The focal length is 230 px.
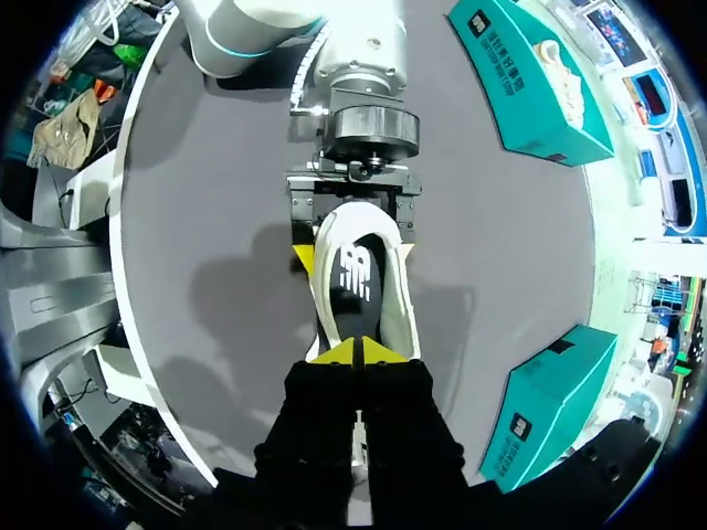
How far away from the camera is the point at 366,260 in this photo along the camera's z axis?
0.230 meters

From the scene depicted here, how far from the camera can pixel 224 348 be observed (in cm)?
24.9

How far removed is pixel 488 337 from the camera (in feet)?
1.036

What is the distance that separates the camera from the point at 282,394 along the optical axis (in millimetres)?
264

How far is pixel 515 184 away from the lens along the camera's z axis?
0.316 meters

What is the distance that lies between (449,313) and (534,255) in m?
0.203

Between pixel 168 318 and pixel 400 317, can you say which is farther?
pixel 168 318

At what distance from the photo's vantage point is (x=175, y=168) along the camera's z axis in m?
0.227

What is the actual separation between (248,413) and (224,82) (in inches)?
19.09

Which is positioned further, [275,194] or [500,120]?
[500,120]

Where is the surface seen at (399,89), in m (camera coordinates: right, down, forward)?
(0.042, -0.168, 0.195)

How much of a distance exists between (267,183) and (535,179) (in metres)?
0.443

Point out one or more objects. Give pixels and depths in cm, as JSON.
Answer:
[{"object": "insole", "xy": [356, 276], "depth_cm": 22.9}]

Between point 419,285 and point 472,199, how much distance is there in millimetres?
146

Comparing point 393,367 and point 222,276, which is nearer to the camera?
point 393,367

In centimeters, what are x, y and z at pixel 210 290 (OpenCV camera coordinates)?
(-18.2, 4.5, 24.4)

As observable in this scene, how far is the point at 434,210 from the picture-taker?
0.290 m

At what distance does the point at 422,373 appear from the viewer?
0.080m
